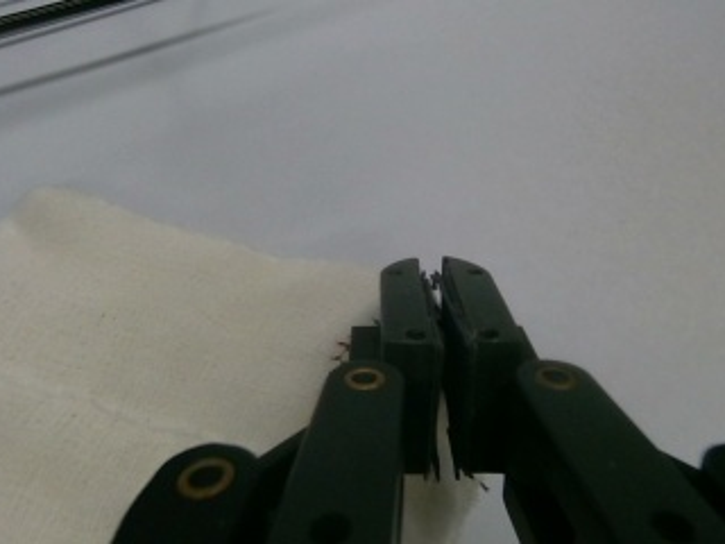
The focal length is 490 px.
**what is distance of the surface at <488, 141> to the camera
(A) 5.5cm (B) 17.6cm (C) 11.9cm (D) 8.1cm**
B

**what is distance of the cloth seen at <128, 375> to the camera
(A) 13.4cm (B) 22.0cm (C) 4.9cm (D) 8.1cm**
A

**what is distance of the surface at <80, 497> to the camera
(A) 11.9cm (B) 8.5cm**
A

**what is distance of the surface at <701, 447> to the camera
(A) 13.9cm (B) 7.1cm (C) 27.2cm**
A

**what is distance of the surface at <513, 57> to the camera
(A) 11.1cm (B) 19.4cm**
B

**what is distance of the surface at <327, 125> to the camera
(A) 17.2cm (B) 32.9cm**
A

